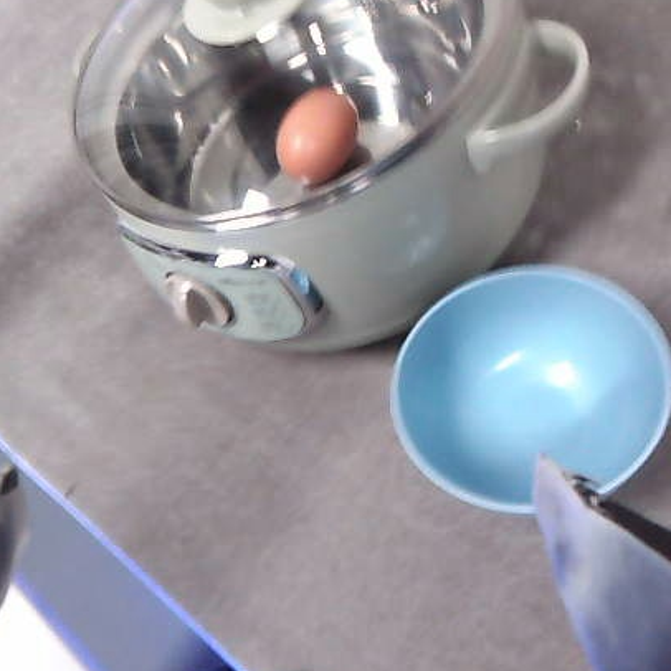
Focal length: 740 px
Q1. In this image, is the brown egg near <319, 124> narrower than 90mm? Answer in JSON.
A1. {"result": true}

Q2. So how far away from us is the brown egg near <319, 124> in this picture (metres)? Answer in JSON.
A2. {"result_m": 0.418}

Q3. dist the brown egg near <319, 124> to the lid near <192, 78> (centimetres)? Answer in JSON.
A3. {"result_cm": 10.3}

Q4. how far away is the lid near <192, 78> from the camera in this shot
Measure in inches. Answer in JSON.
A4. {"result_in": 18.5}

